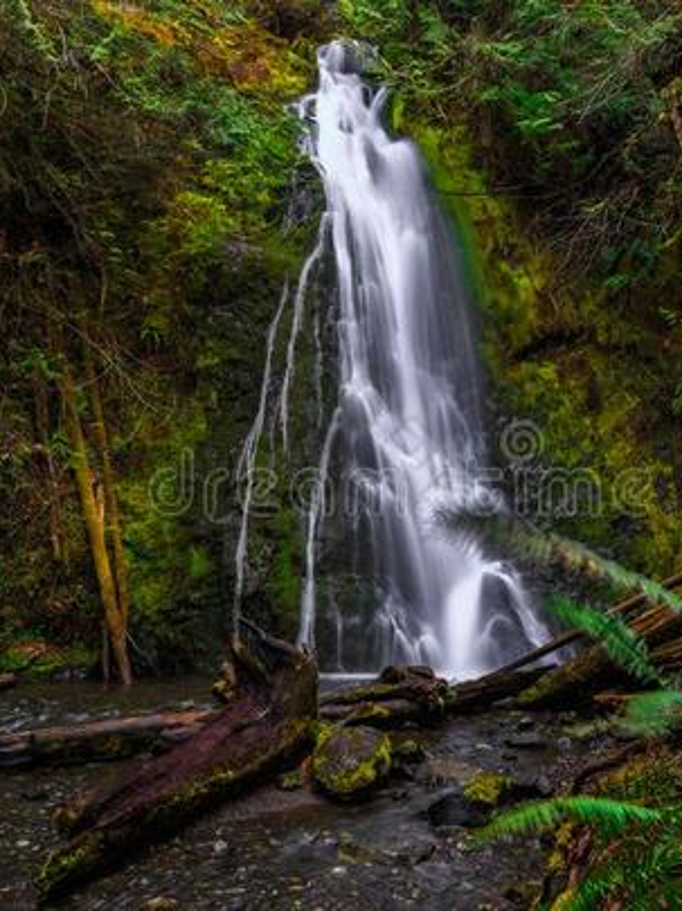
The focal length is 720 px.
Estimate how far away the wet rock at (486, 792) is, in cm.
365.2
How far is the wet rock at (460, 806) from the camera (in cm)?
351.0
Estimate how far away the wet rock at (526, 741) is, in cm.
440.0
